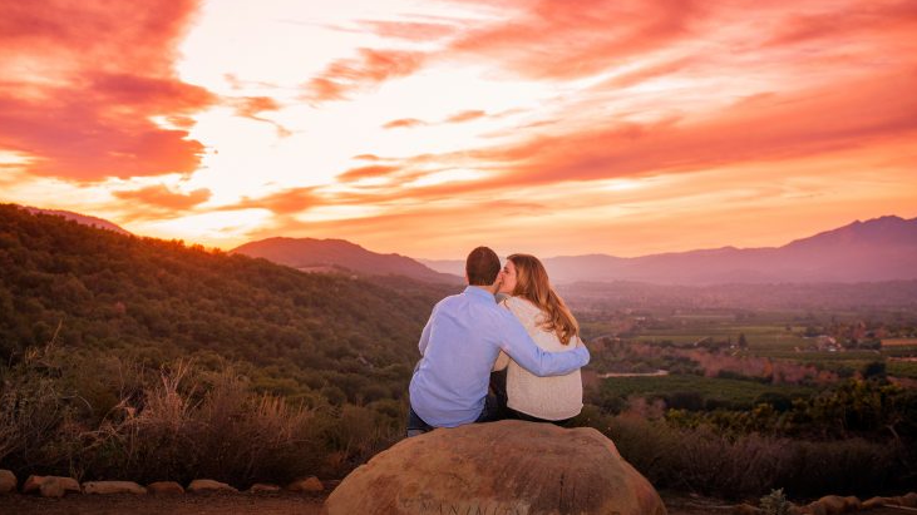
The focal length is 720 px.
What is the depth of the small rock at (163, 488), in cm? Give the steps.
Edge pixels: (146, 488), (183, 488)
Real size: about 37.7 cm
Apparent size = 183 - 146 = 37 px
Depth = focal length * real size / apparent size = 720 * 37.7 / 37 = 733.6 cm
